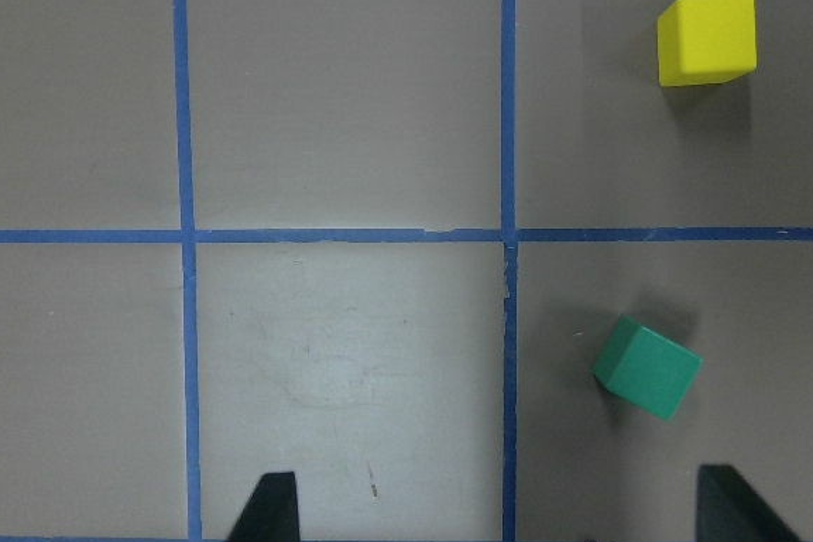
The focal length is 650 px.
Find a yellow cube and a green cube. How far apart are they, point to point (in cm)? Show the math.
Yellow cube: pixel (706, 38), depth ≈ 42.3 cm
Green cube: pixel (648, 366), depth ≈ 43.5 cm
Difference across the image ≈ 21.7 cm
Depth difference = 43.5 - 42.3 = 1.2 cm
Distance = √(difference across the image² + depth difference²) = √(21.7² + 1.2²) = 21.7 cm
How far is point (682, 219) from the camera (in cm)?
48.1
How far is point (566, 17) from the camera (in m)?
0.473
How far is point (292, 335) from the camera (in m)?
0.492
